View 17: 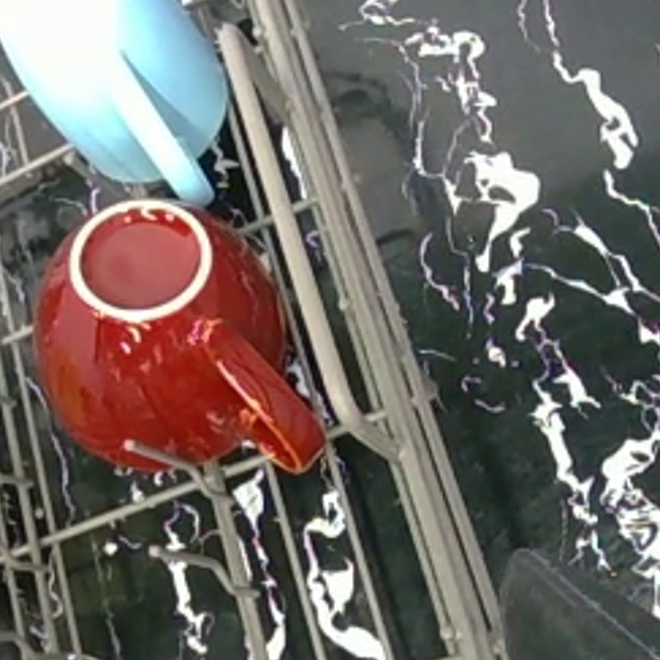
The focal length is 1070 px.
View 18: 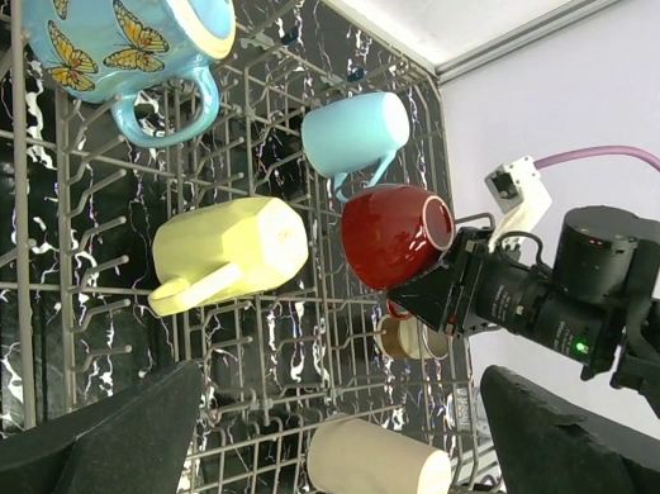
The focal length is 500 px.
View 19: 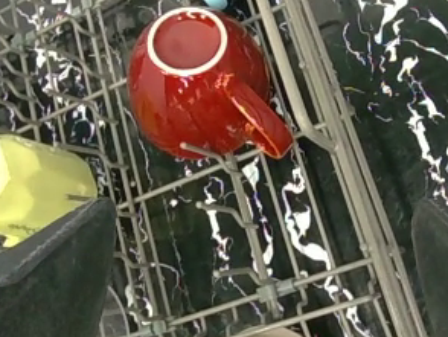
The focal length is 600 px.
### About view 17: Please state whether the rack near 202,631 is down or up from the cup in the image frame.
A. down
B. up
A.

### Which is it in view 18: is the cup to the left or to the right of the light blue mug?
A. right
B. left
B.

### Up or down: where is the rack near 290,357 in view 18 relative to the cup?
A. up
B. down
B.

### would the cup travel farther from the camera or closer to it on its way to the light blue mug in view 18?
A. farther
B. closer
A.

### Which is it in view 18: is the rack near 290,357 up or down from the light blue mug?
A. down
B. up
A.

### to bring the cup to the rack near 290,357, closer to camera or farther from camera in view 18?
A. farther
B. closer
A.

